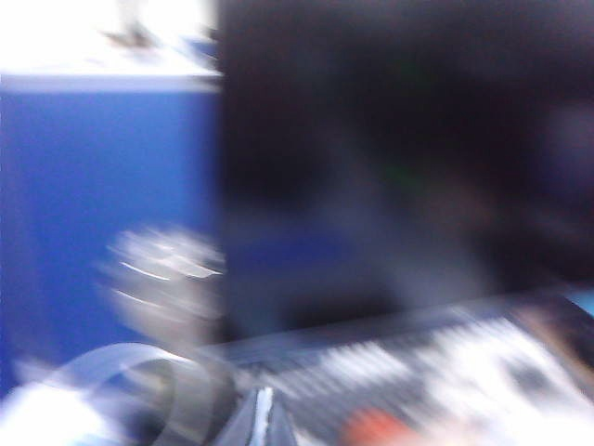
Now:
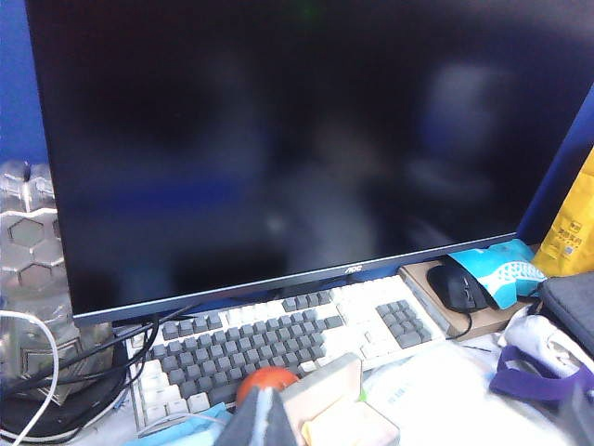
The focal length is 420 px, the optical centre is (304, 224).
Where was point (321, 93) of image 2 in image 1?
[427, 148]
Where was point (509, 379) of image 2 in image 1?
out of view
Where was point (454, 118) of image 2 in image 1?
[571, 161]
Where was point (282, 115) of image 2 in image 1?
[390, 171]
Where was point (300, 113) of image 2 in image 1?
[407, 168]
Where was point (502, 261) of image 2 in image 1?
out of view
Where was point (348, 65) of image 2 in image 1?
[453, 120]
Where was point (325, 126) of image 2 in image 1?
[432, 178]
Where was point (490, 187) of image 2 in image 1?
out of view
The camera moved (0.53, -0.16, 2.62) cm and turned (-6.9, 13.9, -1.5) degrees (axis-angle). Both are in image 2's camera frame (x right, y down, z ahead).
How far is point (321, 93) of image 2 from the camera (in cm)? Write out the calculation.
Same point in image 1: (427, 148)
Lens distortion: small
Without the rotation = (427, 148) rotated by (6.9, -13.9, 1.5) degrees = (326, 100)
Disparity in y = 100 - 93 = 7 px, too small to triangulate
Depth ~ 36.6 cm
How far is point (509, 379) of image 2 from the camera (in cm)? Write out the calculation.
Same point in image 1: out of view, so can't triangulate
Depth ~ 57.8 cm
